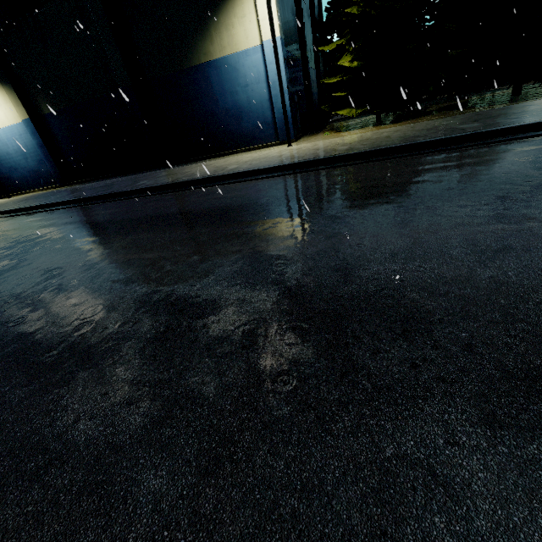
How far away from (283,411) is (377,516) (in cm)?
72

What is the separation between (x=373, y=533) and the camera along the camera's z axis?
48.4 inches

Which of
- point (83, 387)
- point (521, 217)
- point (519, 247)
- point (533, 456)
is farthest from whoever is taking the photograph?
point (521, 217)

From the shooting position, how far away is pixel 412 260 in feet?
10.1

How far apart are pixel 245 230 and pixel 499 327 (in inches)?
153

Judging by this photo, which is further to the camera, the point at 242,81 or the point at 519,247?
the point at 242,81

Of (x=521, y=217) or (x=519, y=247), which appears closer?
(x=519, y=247)

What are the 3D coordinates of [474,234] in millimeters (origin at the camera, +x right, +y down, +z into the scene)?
(2488, -450, 3311)

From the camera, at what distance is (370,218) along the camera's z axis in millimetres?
4355

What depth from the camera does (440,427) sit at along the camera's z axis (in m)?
1.55

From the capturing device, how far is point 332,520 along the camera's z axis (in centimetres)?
129

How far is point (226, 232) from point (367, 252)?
274 centimetres

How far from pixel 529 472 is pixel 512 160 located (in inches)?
254

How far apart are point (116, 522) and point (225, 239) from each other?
389 cm

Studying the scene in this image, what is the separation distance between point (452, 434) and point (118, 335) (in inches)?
119

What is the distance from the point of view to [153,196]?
10.3 metres

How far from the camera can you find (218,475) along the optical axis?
1.56 metres

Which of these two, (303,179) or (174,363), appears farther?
(303,179)

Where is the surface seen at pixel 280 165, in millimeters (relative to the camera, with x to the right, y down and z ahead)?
(326, -3526, 9062)

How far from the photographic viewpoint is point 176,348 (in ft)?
8.45

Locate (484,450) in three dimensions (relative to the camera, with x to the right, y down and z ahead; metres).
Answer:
(1.12, 0.93, 1.41)

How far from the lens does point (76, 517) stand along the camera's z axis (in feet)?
4.97

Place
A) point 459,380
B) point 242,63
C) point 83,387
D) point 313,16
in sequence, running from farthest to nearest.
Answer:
point 313,16 → point 242,63 → point 83,387 → point 459,380
